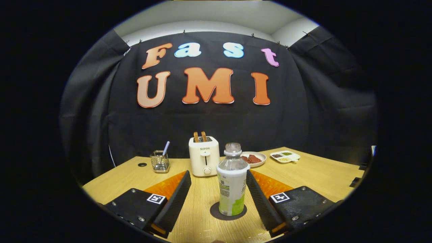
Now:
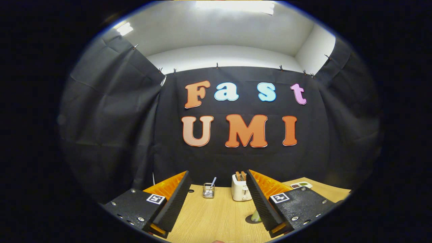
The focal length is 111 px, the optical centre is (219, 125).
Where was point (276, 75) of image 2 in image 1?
[247, 39]
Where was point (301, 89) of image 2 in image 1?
[274, 54]
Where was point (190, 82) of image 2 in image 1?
[152, 46]
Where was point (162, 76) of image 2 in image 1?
[127, 47]
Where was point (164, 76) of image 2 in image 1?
[129, 47]
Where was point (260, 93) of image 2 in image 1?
[225, 50]
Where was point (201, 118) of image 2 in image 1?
[157, 75]
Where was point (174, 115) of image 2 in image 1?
[132, 80]
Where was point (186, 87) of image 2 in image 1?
[147, 51]
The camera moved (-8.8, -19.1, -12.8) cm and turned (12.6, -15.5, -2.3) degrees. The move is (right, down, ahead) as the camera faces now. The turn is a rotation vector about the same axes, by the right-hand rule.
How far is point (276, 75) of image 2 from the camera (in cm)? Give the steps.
Same point in image 1: (247, 39)
Lens distortion: too large to triangulate
Depth by eye: about 101.0 cm
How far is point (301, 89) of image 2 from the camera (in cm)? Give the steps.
Same point in image 1: (274, 54)
Lens distortion: too large to triangulate
Depth by eye: about 91.4 cm
